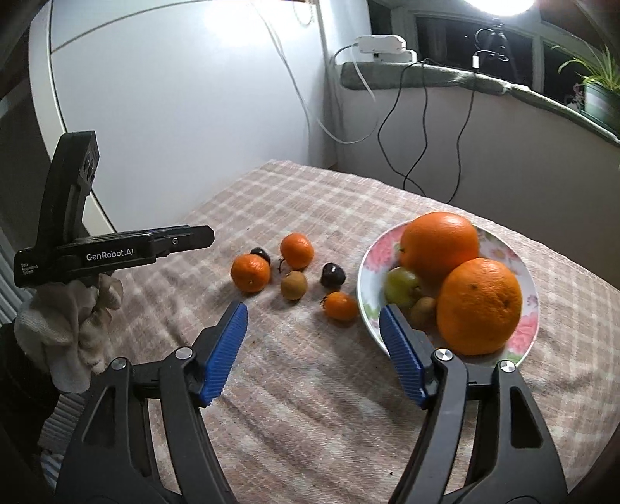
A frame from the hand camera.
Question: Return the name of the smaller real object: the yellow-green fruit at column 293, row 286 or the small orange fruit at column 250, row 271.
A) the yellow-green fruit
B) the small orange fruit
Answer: A) the yellow-green fruit

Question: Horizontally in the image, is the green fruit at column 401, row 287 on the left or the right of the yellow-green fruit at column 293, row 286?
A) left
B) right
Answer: B) right

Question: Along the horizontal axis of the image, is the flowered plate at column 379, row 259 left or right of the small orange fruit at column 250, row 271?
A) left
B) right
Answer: B) right

